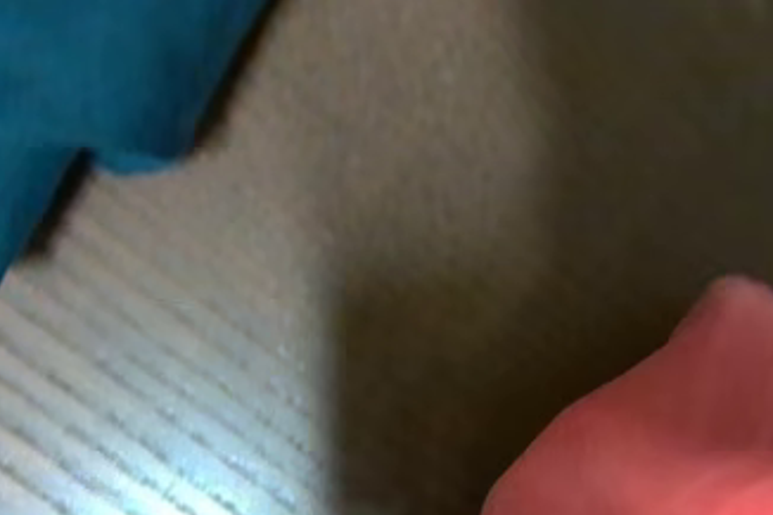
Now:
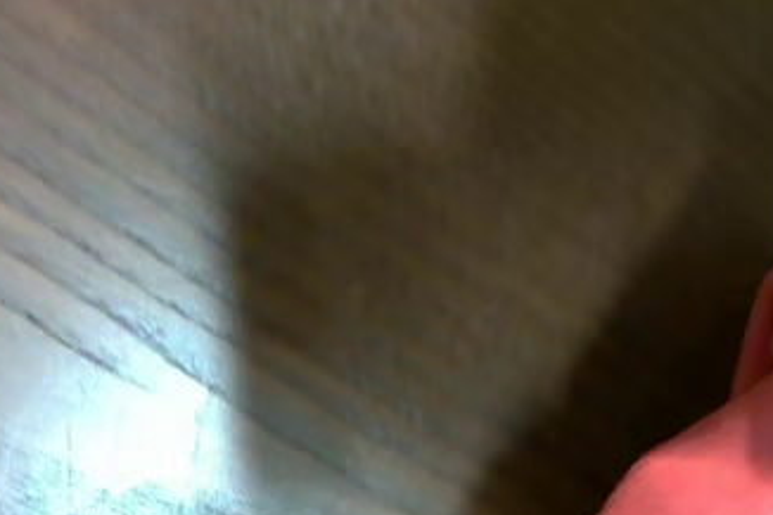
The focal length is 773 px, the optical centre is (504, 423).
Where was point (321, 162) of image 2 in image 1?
[378, 448]
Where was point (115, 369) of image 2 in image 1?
out of view
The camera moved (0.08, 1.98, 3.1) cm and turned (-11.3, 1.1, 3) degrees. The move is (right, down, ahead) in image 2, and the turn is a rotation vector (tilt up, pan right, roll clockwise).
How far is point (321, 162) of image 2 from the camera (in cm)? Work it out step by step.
Match in image 1: (378, 448)
Lens distortion: small
Without the rotation = (378, 448) rotated by (11.3, -1.1, -3) degrees = (358, 301)
Parallax in y = 301 - 162 = 139 px
Pixels from centre = 301 - 423 = -122 px
Depth = (focal length * move down - pixels from centre * move ahead) / parallax = (773 * 1.98 - (-122) * 3.1) / 139 = (1530.54 - (-378.2)) / 139 = 1908.74 / 139 = 13.7 cm
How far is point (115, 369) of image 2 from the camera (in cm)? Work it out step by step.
Match in image 1: out of view, so can't triangulate
Depth ≈ 13.9 cm
